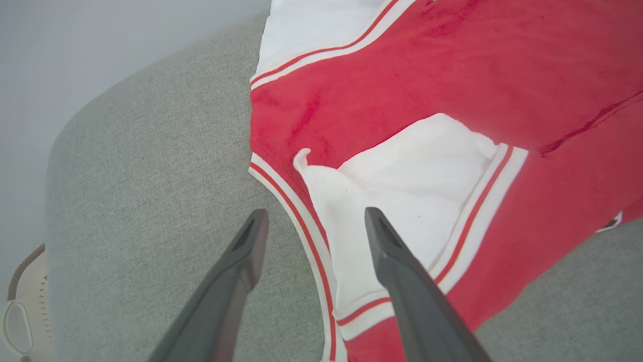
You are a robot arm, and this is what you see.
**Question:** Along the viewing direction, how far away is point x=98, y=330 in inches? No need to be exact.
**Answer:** It's 7 in away.

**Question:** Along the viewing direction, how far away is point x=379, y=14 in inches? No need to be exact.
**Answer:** It's 9 in away.

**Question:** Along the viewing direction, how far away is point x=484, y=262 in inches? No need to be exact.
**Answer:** It's 6 in away.

